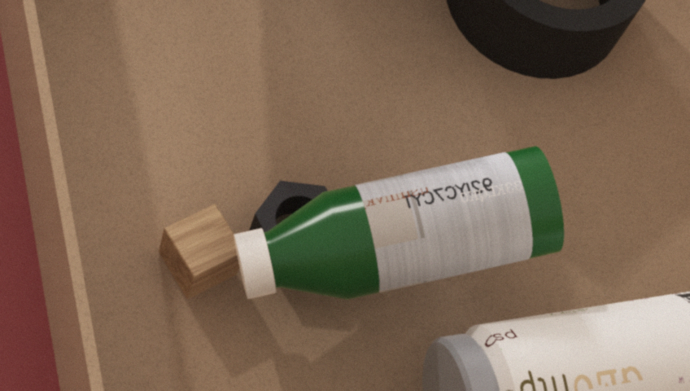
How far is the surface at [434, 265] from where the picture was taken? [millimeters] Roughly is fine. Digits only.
681
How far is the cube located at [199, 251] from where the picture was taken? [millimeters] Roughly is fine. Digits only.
699
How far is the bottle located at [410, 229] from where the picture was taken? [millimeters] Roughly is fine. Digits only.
673
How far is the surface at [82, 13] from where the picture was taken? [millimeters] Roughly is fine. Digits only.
775
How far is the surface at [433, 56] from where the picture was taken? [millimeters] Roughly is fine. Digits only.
807
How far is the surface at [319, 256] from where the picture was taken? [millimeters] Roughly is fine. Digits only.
673
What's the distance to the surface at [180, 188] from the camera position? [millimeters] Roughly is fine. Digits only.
742
